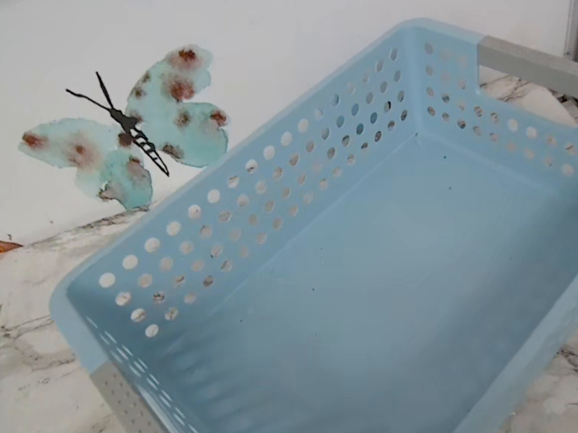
At what distance from the camera does the spot at (185, 291) appear? Answer in millimeters. No need to be exact. Spell it out.
Three hundred thirty-four millimetres.
At what distance from the camera does the spot at (447, 186) appear? Answer in millimeters. No need to be exact. Spell it out.
Three hundred sixty-nine millimetres.
At what distance from the camera does the spot at (275, 299) appear? Answer in millimeters. No need to be exact. Spell it out.
Three hundred forty-six millimetres.
At what distance from the camera does the spot at (277, 211) appear? Answer in millimeters. No need to be exact. Spell it out.
Three hundred fifty-eight millimetres.
